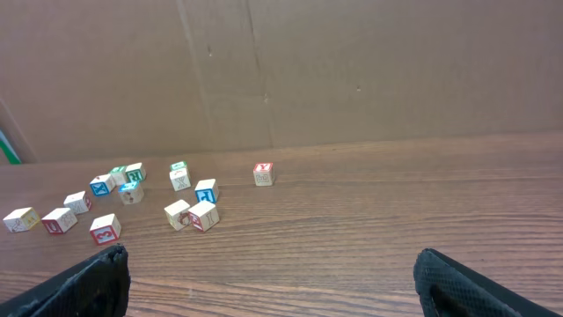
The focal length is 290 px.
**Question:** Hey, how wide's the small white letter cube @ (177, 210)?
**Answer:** roughly 32 mm

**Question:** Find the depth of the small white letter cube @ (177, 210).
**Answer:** roughly 425 mm

